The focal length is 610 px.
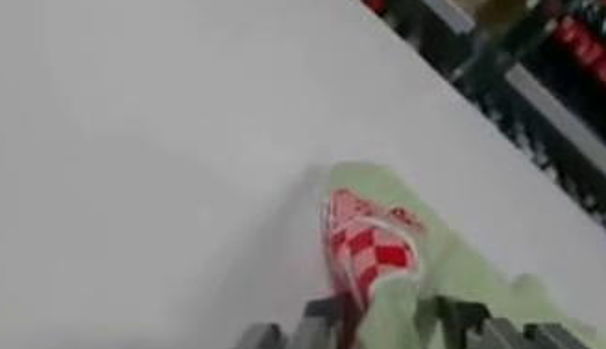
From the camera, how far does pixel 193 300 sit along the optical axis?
8.32 inches

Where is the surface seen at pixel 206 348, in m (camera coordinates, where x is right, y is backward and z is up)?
(-0.031, -0.203, -0.056)

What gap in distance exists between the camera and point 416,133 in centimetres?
42.2

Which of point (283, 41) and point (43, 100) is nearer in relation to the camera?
point (43, 100)

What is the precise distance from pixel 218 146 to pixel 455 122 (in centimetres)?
27.0

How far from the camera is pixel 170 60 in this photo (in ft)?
0.942

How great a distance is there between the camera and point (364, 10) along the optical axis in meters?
0.512

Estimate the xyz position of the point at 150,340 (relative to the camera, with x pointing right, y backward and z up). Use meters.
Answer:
(-0.046, -0.192, -0.051)

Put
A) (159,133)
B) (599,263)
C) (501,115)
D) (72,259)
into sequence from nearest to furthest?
(72,259)
(159,133)
(599,263)
(501,115)

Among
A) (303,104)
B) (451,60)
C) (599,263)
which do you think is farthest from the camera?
(451,60)

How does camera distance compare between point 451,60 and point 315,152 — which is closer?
point 315,152

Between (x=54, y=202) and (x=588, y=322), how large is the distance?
0.366 m

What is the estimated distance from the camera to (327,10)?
0.456m

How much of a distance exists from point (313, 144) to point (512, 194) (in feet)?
0.734

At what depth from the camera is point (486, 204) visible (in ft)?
1.399

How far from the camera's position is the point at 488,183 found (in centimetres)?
45.5

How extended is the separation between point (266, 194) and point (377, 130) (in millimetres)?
135

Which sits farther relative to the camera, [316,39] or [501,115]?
[501,115]

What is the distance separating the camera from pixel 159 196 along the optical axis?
23.0 centimetres

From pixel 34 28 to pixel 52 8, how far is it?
1.9 centimetres

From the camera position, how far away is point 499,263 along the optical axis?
0.379 meters

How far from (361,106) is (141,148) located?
0.606 ft

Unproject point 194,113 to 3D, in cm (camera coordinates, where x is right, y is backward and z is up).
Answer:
(-4.7, -27.5, 2.7)
